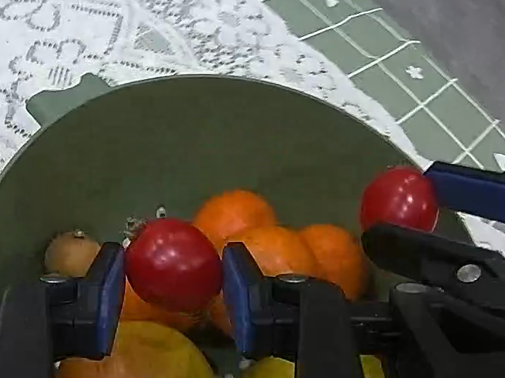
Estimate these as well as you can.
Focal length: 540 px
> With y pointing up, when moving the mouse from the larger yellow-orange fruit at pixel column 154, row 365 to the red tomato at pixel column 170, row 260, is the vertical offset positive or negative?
positive
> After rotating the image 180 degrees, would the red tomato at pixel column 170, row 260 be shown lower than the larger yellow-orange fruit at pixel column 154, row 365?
yes
